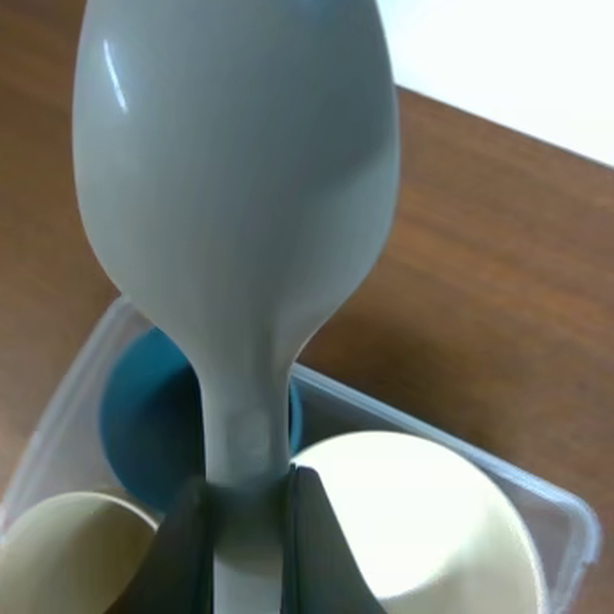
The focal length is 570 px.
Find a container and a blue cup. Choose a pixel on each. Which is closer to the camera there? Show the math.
Container: at (64, 465), depth ≈ 45.9 cm
Blue cup: at (150, 419), depth ≈ 29.5 cm
Compare the depths: 29.5 < 45.9
Answer: blue cup
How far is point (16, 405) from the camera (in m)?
0.480
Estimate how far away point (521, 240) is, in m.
0.455
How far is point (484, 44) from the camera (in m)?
0.422
